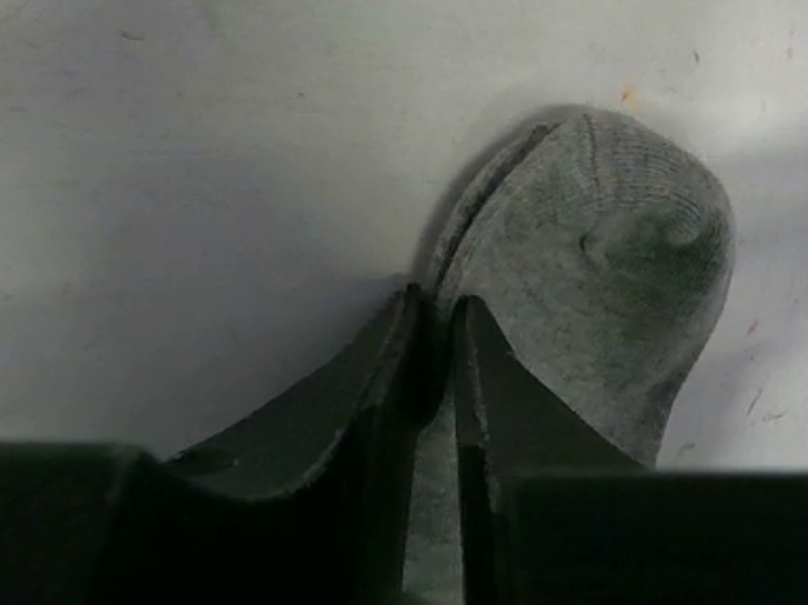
Is the gripper to the left of the grey sock @ x=589, y=235 in the image? Answer yes or no.
Answer: yes
Looking down the gripper's axis, how far ahead of the tips is the grey sock @ x=589, y=235 (inches)?
Answer: 1 in
